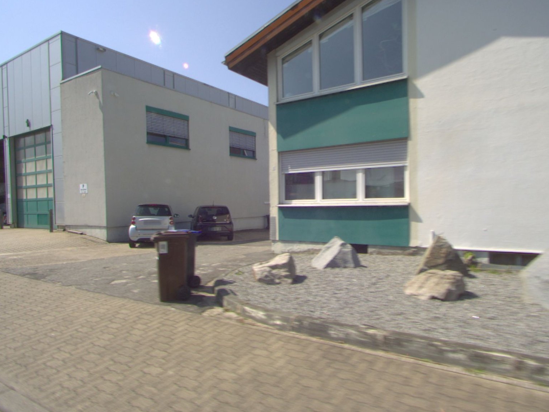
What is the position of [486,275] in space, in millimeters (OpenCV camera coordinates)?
(3532, 1111, 5645)

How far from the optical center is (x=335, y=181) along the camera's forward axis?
9.30 m

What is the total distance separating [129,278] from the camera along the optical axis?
6878 millimetres

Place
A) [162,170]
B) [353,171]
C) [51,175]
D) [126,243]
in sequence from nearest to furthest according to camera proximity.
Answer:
[353,171] < [126,243] < [162,170] < [51,175]

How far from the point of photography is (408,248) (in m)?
7.73

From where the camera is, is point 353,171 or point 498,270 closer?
point 498,270

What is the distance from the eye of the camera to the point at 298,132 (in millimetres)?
9319

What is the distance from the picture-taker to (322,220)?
8961mm

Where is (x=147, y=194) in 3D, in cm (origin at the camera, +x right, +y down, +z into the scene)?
(-564, -47, 1618)

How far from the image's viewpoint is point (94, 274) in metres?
7.23

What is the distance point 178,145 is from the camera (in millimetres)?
21307

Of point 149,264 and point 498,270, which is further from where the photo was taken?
point 149,264

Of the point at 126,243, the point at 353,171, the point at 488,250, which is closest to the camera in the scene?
the point at 488,250

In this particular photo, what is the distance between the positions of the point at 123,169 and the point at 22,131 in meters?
8.12

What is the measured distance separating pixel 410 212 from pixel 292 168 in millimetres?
3387

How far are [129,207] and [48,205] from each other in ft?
18.6

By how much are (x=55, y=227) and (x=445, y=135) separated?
17.8m

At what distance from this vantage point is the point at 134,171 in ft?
51.4

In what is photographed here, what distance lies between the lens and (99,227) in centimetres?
1513

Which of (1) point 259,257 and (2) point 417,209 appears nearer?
(2) point 417,209

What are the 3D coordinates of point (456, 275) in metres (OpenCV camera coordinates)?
(2.73, 1.00, 5.13)

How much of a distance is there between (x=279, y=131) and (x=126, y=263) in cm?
506

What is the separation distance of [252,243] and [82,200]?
26.0ft
